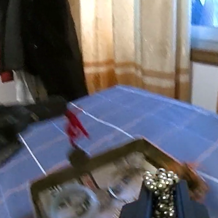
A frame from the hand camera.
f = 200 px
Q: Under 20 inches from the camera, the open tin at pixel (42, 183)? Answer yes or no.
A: Yes.
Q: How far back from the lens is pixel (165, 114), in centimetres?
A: It's about 46.5 centimetres away.
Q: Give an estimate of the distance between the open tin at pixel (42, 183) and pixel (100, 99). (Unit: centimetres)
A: Approximately 36.9 centimetres.
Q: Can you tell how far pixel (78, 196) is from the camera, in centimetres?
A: About 27.5 centimetres.
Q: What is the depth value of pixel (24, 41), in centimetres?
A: 93.5 centimetres, roughly.
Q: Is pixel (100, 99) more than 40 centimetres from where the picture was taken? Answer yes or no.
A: Yes.
